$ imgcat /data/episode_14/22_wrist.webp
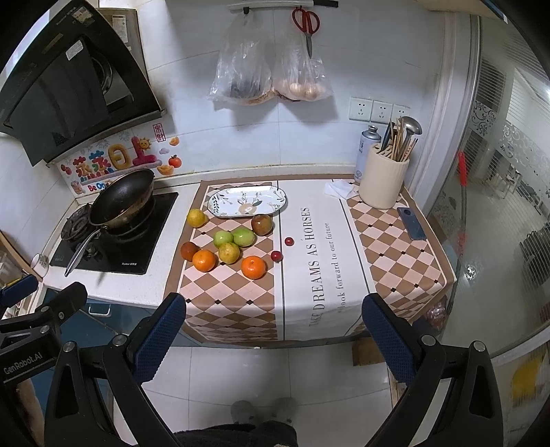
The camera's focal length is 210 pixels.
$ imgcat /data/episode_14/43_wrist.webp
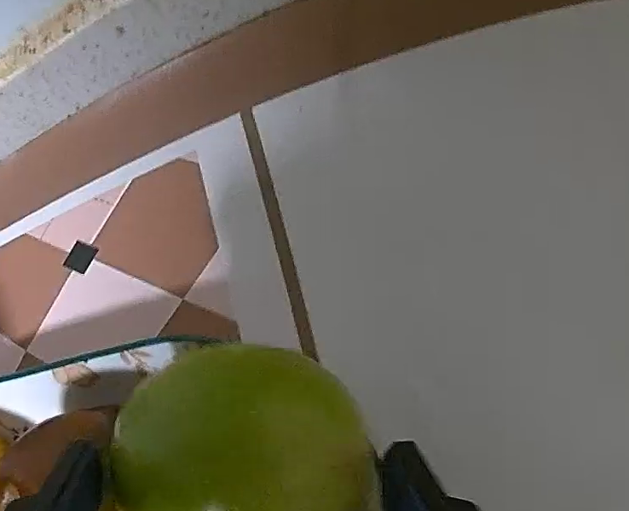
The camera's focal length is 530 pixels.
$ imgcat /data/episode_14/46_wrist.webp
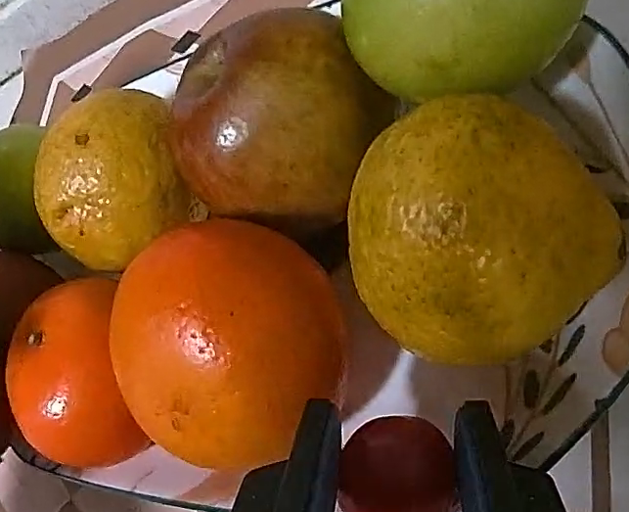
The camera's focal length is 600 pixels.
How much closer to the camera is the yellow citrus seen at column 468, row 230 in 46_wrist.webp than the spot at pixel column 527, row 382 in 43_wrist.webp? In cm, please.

4.6 cm

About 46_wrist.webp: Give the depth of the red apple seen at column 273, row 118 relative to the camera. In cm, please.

14.3 cm

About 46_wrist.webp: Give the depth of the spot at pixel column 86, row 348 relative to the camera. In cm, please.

16.8 cm

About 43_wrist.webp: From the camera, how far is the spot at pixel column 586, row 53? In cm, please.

15.6 cm

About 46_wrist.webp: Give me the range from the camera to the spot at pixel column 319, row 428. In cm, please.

10.7 cm

